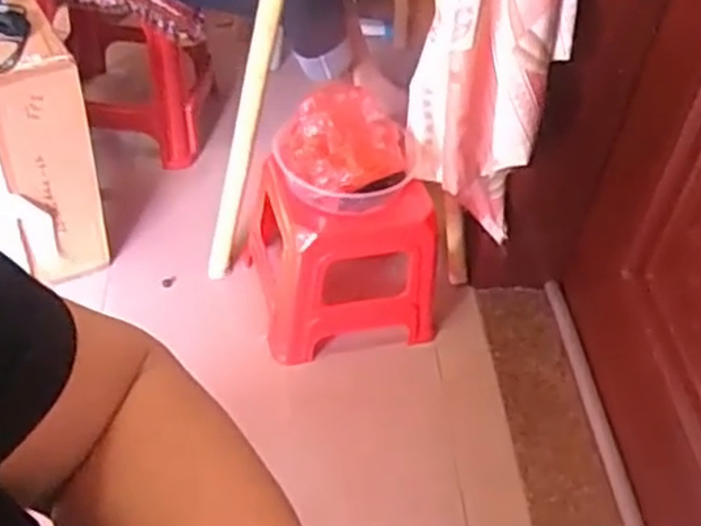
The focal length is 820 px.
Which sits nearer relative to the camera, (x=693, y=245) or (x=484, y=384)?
(x=693, y=245)

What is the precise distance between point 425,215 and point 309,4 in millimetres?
665

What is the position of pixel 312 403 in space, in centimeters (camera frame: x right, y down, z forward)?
(-6.9, 25.3, 147.2)

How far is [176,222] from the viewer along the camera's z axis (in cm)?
165.1

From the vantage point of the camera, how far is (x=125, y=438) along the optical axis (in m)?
0.351

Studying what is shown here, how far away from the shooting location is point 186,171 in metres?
1.751

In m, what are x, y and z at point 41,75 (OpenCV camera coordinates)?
(-0.463, -0.281, 1.219)

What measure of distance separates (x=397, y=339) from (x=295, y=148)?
0.390m

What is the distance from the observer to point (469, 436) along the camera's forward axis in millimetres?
1445

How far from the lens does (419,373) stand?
1.469 meters

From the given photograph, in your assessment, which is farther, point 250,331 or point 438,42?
point 250,331

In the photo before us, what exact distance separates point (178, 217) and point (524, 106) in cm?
76.2

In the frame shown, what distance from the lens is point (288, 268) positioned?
1347mm

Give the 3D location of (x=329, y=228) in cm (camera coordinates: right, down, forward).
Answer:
(-3.4, -5.4, 130.7)

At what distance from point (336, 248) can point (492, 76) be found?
36.3cm

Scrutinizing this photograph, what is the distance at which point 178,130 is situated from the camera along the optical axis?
1701mm

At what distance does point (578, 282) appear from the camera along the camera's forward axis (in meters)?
1.580

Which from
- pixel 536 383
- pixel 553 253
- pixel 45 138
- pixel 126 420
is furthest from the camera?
pixel 553 253

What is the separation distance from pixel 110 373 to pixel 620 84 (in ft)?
4.465

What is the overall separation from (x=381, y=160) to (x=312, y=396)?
451 mm

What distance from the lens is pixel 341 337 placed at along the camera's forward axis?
57.75 inches

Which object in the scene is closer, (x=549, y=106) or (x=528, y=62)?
(x=528, y=62)

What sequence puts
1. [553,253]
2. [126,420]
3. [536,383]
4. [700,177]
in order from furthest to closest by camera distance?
1. [553,253]
2. [536,383]
3. [700,177]
4. [126,420]
